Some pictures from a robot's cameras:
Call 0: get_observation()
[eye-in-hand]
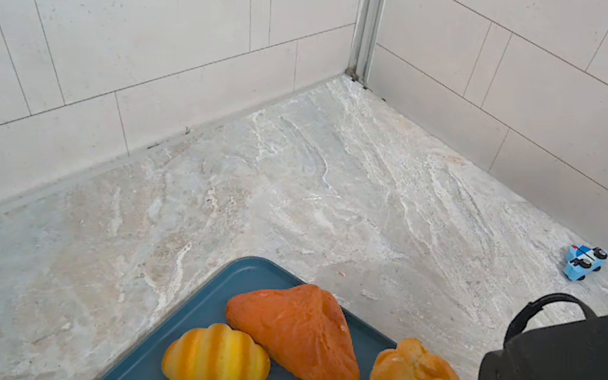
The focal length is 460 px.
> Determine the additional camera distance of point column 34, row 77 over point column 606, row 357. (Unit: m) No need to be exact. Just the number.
0.41
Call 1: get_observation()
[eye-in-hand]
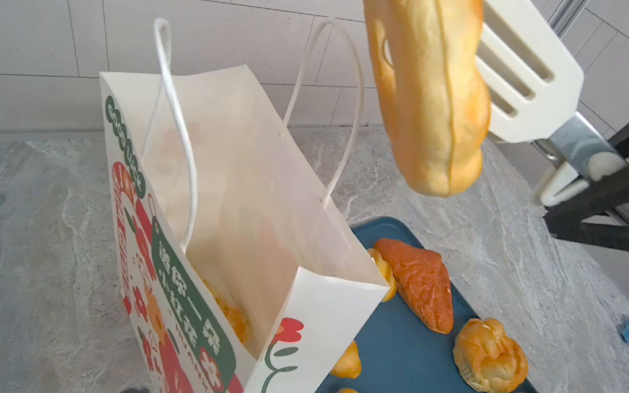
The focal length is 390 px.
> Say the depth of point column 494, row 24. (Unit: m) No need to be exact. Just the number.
0.13
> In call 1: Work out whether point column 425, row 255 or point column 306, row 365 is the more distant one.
point column 425, row 255
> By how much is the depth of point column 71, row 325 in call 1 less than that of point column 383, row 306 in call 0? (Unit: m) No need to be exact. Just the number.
0.10
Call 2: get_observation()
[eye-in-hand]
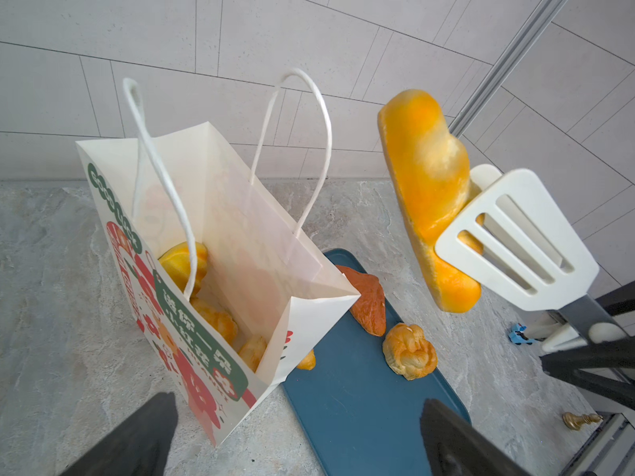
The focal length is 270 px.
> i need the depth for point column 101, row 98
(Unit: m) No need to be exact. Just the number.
0.42
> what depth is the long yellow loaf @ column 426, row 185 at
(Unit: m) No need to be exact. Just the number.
0.14
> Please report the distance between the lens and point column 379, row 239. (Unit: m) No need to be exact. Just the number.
0.67
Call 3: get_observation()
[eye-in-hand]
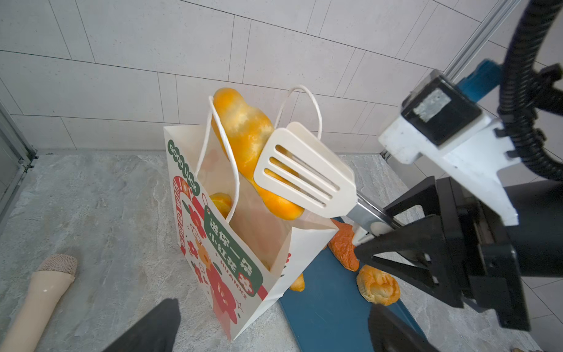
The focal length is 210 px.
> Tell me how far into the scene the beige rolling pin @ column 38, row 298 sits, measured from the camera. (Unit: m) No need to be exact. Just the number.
0.27
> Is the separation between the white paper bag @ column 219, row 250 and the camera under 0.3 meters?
yes
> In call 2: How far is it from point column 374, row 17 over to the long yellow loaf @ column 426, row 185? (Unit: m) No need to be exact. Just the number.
0.53
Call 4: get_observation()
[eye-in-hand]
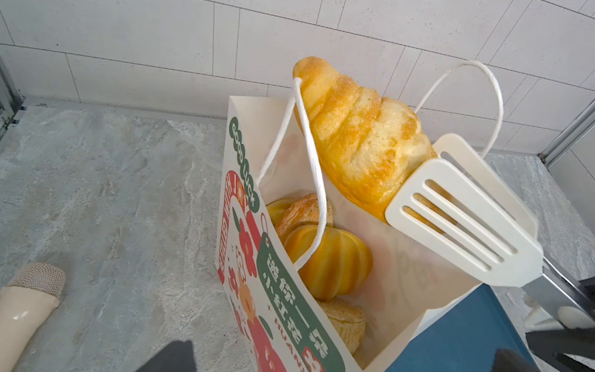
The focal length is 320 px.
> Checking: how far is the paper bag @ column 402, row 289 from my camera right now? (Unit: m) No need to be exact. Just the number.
0.30
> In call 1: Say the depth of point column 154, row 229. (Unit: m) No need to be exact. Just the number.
0.24
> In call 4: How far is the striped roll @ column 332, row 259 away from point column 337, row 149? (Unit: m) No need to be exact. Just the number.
0.18
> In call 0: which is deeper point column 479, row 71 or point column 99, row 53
point column 479, row 71
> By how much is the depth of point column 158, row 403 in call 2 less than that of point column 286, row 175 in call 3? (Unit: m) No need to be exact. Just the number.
0.09
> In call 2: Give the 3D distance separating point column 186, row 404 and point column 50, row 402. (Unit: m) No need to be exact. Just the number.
0.15
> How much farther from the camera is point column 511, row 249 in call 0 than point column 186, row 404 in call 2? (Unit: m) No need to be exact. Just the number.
0.28
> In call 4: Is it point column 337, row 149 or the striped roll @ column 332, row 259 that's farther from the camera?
striped roll @ column 332, row 259
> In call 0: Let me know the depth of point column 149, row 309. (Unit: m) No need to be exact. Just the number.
0.48
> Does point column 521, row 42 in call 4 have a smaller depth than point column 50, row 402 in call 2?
no
